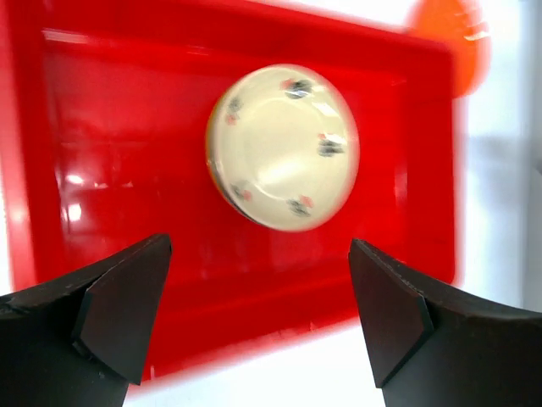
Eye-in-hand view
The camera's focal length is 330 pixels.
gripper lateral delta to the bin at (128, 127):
12.1 cm to the left
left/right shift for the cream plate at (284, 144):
1.7 cm to the right
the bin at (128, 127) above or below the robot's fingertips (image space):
above
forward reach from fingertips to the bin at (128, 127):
15.6 cm
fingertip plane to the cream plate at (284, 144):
17.5 cm
